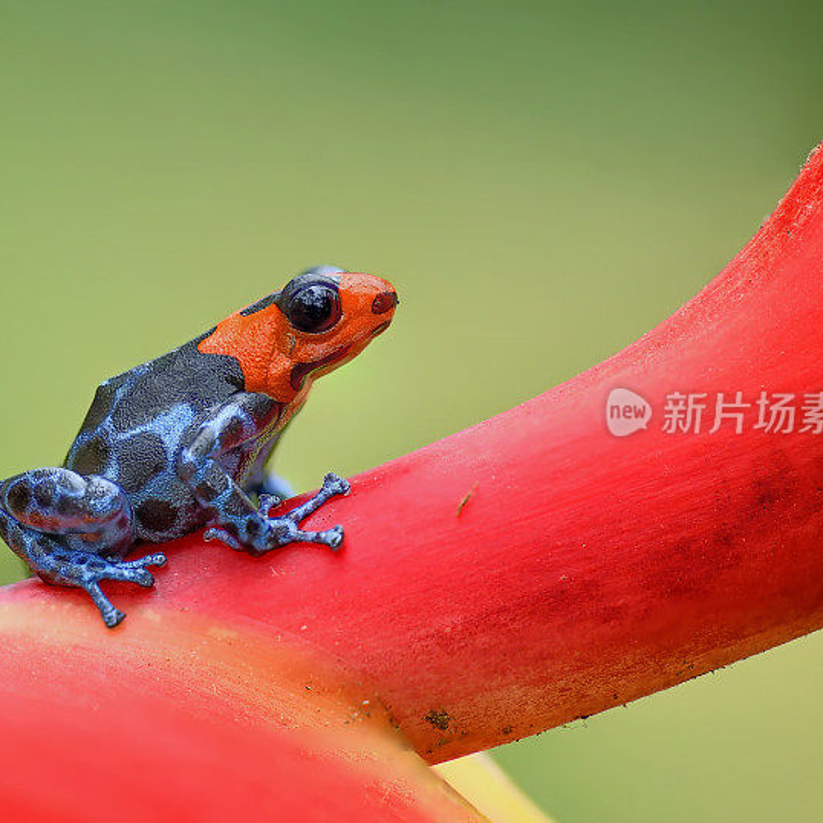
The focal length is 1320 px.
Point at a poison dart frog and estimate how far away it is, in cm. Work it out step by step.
Location: (193, 441)
Edge pixels: (34, 569), (389, 285)
Span in the image = sqrt((389 - 34)**2 + (569 - 285)**2) = 455 px
True span ~ 1.8 cm
Distance = focal length * true span / span in the image = 1320 * 1.8 / 455 = 5.2 cm
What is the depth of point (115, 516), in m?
0.050
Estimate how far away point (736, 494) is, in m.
0.042
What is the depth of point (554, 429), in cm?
4.5
